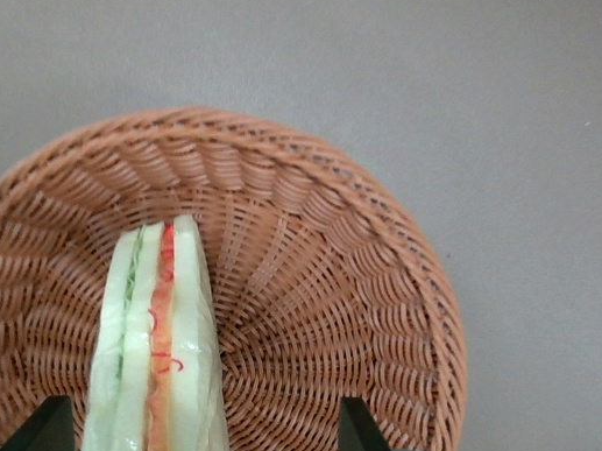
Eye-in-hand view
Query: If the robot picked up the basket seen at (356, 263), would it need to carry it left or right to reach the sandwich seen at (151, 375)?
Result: Left.
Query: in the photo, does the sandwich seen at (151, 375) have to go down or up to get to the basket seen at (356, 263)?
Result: Up.
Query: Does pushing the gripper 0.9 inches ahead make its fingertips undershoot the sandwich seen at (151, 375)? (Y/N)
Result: Y.
